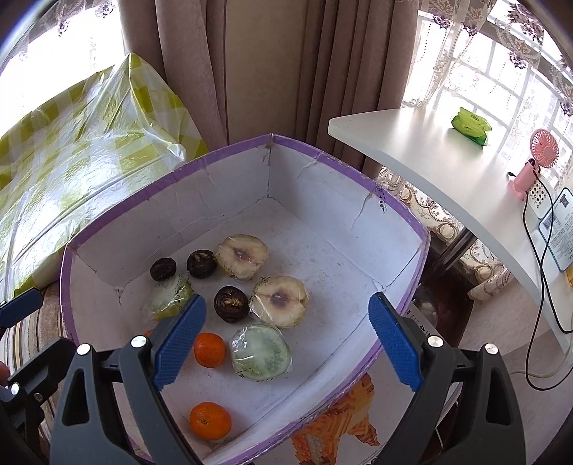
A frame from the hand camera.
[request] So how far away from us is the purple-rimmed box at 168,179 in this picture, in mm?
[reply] 213 mm
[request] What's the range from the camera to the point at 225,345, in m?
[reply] 0.215 m
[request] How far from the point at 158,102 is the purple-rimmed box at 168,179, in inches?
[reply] 7.8 in
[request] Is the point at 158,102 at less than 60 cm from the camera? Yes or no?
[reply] yes
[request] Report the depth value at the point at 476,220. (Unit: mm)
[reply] 196 mm
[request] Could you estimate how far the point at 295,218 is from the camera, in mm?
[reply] 337 mm
